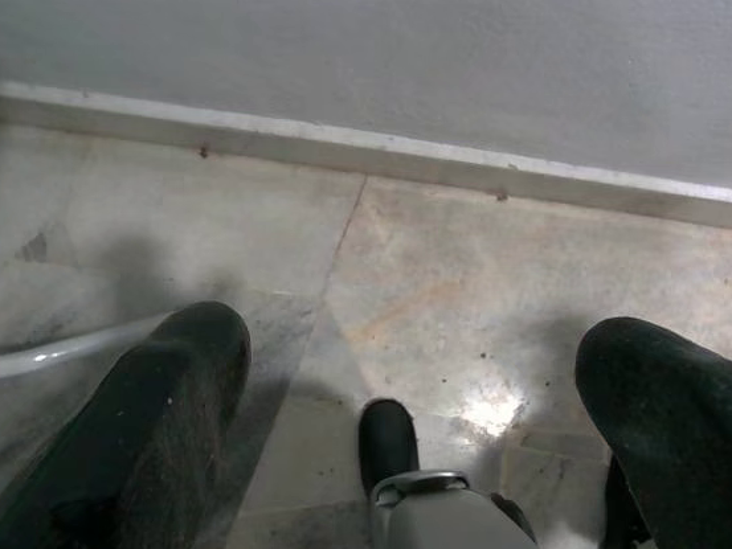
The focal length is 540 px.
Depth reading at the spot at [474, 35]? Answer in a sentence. The camera is separated from the spot at [474, 35] by 42.3 centimeters.
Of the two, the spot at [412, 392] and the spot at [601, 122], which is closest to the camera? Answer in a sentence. Of the spot at [412, 392] and the spot at [601, 122], the shallower in depth is the spot at [601, 122].
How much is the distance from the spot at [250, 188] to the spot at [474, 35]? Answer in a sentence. The direct distance between the spot at [250, 188] and the spot at [474, 35] works out to 37.9 centimeters.
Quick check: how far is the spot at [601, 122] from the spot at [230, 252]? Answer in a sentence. The distance of the spot at [601, 122] from the spot at [230, 252] is about 45.9 centimeters.
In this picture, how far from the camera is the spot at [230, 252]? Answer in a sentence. From the lens, the spot at [230, 252] is about 70.0 centimeters away.
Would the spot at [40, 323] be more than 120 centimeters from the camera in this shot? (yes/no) no
